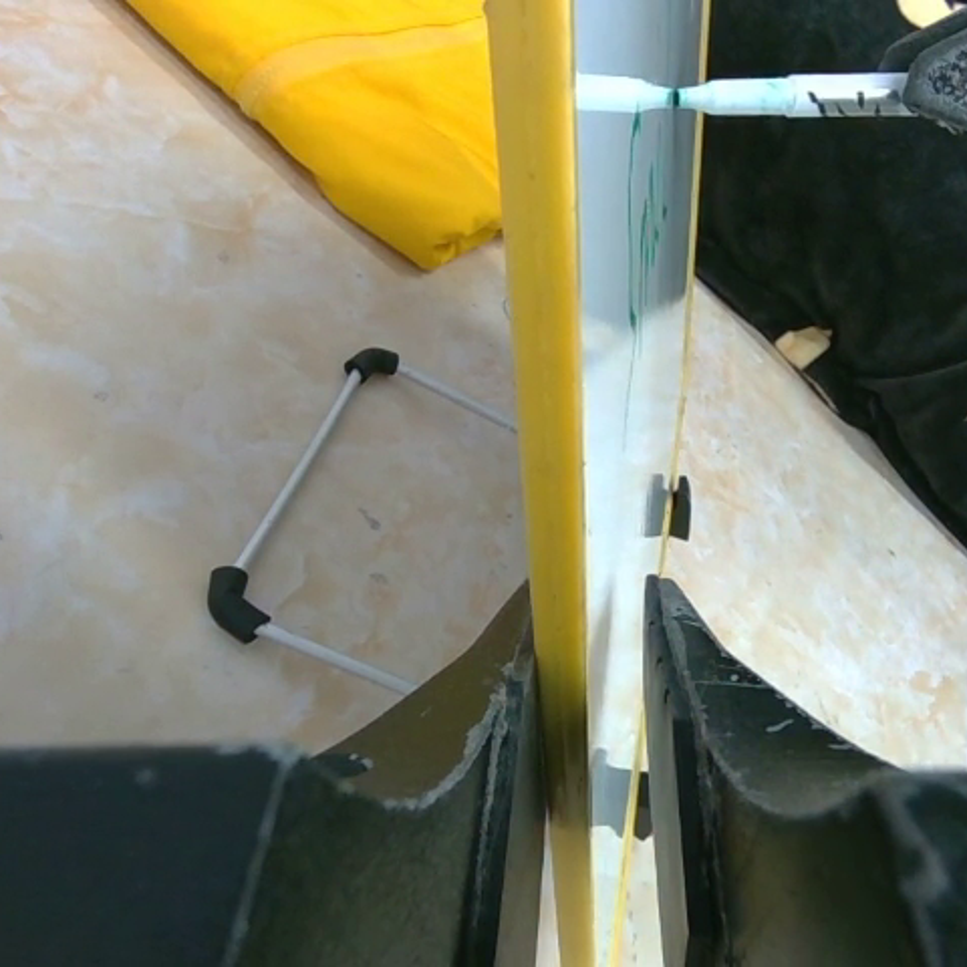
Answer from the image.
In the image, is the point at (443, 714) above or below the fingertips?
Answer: Below.
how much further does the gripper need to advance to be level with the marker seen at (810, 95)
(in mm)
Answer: 133 mm.
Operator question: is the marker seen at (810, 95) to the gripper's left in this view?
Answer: Nope.
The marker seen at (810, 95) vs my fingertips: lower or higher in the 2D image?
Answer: Higher.
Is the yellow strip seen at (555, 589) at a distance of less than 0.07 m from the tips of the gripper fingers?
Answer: Yep.
